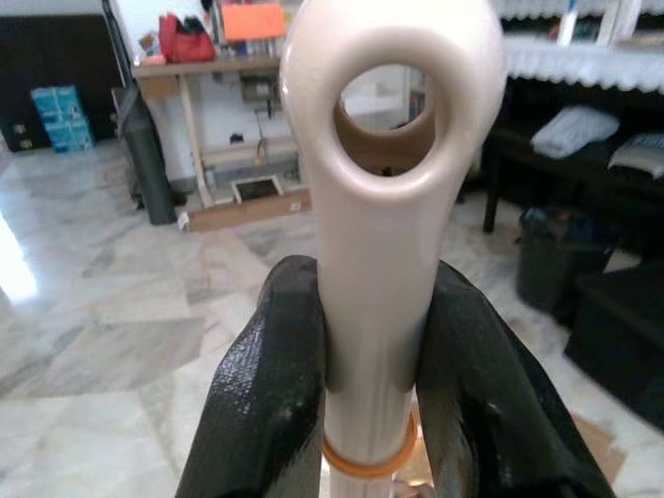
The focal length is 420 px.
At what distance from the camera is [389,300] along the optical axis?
0.069 meters

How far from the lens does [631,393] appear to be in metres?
0.974

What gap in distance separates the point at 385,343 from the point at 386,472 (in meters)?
0.046

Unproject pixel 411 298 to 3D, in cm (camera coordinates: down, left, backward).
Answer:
(0.8, -1.3, -7.1)

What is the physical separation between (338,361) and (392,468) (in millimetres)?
43

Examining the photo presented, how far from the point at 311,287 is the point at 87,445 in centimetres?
115.4

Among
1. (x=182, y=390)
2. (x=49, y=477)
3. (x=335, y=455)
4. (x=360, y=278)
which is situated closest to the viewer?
(x=360, y=278)

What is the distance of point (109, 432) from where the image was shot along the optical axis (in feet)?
3.294

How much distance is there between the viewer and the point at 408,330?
76mm

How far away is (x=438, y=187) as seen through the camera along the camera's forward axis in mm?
61

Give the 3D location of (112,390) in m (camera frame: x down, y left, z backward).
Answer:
(0.373, 0.589, -1.108)

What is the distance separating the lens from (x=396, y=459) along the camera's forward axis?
10.4cm

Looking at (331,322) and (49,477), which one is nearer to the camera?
(331,322)

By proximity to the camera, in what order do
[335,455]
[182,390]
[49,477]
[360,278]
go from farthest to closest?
[182,390]
[49,477]
[335,455]
[360,278]

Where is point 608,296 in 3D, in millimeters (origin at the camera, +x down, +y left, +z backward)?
(111, -638, -990)

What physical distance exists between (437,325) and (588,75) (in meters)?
1.542

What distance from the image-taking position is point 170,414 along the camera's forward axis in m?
1.038

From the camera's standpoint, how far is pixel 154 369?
1167mm

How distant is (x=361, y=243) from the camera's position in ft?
0.210

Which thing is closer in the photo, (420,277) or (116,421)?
(420,277)

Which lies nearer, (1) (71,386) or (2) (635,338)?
(2) (635,338)

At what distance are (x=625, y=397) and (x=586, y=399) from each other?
0.079 meters

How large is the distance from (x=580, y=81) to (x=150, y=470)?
5.248 ft
